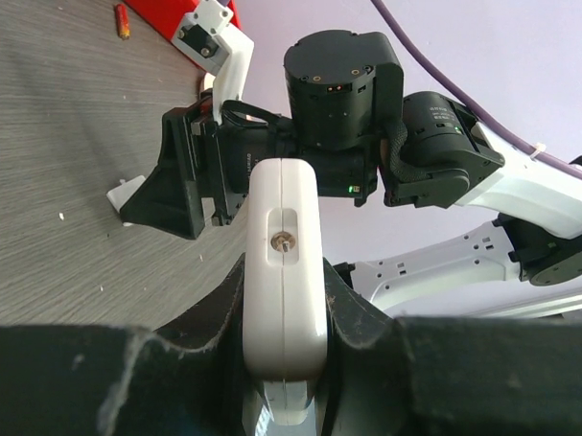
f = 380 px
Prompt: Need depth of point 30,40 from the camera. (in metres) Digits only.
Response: 0.296

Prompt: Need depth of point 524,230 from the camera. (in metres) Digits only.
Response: 0.421

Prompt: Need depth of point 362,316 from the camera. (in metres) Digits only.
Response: 0.083

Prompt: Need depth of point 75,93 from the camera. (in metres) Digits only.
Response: 0.326

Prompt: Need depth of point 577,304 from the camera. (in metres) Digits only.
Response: 0.763

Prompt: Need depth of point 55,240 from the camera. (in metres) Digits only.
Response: 0.263

